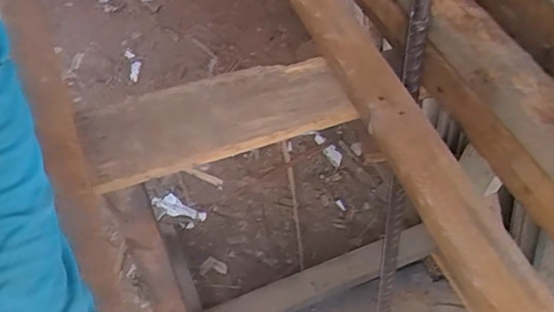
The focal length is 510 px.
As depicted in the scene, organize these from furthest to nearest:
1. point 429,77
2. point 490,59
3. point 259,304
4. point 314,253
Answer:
point 314,253 → point 259,304 → point 429,77 → point 490,59

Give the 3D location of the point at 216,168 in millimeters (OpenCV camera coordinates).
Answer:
(-176, 38, 1474)

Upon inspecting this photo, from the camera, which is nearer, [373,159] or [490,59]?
[490,59]

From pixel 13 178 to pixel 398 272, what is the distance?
1.106 m

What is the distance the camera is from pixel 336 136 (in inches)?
60.88

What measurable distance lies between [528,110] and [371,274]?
806 millimetres

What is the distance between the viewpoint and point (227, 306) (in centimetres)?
120.2

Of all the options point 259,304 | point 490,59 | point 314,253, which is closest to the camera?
point 490,59

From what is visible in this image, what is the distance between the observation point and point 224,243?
1374 millimetres

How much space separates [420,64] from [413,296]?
2.599 feet

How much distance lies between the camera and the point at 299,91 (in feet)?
2.255

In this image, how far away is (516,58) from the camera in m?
0.563

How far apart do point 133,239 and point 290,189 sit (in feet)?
2.521

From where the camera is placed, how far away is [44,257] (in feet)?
1.217

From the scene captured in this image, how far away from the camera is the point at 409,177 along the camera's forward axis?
1.864 feet

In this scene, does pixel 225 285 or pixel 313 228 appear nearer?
pixel 225 285

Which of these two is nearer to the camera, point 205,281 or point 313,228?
point 205,281

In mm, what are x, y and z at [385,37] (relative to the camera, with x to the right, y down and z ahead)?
(153, -165, 710)

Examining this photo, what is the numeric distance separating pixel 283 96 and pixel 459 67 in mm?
225

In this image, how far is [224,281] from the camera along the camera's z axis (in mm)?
1283

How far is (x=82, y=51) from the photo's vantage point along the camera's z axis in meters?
1.783

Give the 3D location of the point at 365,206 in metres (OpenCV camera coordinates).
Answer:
(0.250, 0.143, 1.439)

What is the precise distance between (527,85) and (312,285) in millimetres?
774
